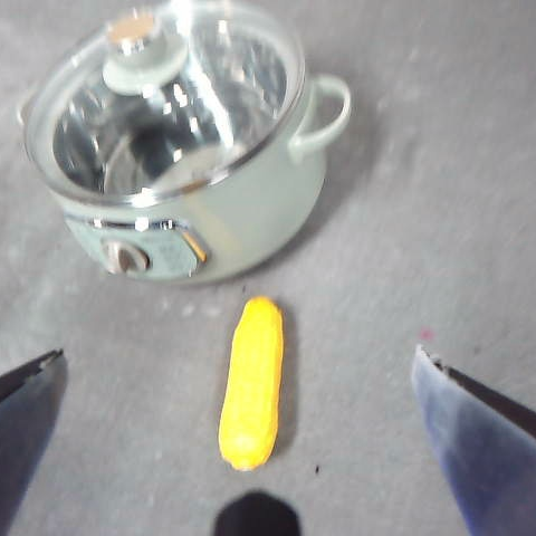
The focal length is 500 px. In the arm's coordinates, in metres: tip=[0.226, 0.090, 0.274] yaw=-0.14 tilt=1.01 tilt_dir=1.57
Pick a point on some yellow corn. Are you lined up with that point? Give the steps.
Yellow corn: pixel (248, 419)
Where the gripper would land if it went straight down: (328, 525)
Offset right in the image: about -0.048 m
Offset up in the image: about 0.063 m
Image right, in the arm's axes = (cos(yaw), sin(yaw)) = (cos(-0.14), sin(-0.14)) = (0.990, -0.140)
Image up, in the arm's axes = (-sin(yaw), cos(yaw)) = (0.140, 0.990)
Move = offset right * image right + offset up * image up = -0.048 * (0.990, -0.140) + 0.063 * (0.140, 0.990) = (-0.039, 0.069) m
Goal = tip + move = (0.226, 0.090) + (-0.039, 0.069) = (0.187, 0.159) m
Distance to move = sqrt((-0.039)^2 + 0.069^2) = 0.079 m
Lined up (within 0.02 m)? 0.079 >= 0.02, so no
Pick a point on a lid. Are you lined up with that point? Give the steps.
Lid: pixel (128, 86)
Where the gripper would land if it went straight down: (328, 525)
Offset right in the image: about -0.115 m
Offset up in the image: about 0.280 m
Image right, in the arm's axes = (cos(yaw), sin(yaw)) = (cos(-0.14), sin(-0.14)) = (0.990, -0.140)
Image up, in the arm's axes = (-sin(yaw), cos(yaw)) = (0.140, 0.990)
Move = offset right * image right + offset up * image up = -0.115 * (0.990, -0.140) + 0.280 * (0.140, 0.990) = (-0.075, 0.293) m
Goal = tip + move = (0.226, 0.090) + (-0.075, 0.293) = (0.151, 0.383) m
Distance to move = sqrt((-0.075)^2 + 0.293^2) = 0.302 m
Lined up (within 0.02 m)? 0.302 >= 0.02, so no
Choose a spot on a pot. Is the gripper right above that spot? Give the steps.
Pot: pixel (173, 139)
Where the gripper would land if it went straight down: (328, 525)
Offset right in the image: about -0.123 m
Offset up in the image: about 0.346 m
Image right, in the arm's axes = (cos(yaw), sin(yaw)) = (cos(-0.14), sin(-0.14)) = (0.990, -0.140)
Image up, in the arm's axes = (-sin(yaw), cos(yaw)) = (0.140, 0.990)
Move = offset right * image right + offset up * image up = -0.123 * (0.990, -0.140) + 0.346 * (0.140, 0.990) = (-0.073, 0.360) m
Goal = tip + move = (0.226, 0.090) + (-0.073, 0.360) = (0.153, 0.450) m
Distance to move = sqrt((-0.073)^2 + 0.360^2) = 0.367 m
Lined up (within 0.02 m)? 0.367 >= 0.02, so no
